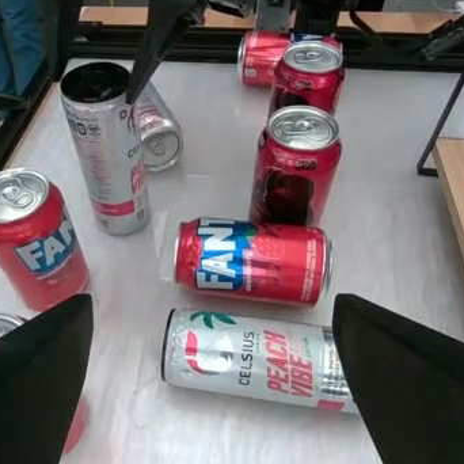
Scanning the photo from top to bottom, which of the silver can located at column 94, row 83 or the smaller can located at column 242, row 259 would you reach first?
The silver can
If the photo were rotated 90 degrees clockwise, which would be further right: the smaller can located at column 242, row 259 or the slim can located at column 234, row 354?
The smaller can
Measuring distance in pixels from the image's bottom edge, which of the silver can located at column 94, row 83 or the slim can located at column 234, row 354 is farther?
The silver can
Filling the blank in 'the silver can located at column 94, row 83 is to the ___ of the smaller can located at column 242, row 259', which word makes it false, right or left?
Right
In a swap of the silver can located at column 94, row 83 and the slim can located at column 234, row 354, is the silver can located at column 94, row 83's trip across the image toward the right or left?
Right
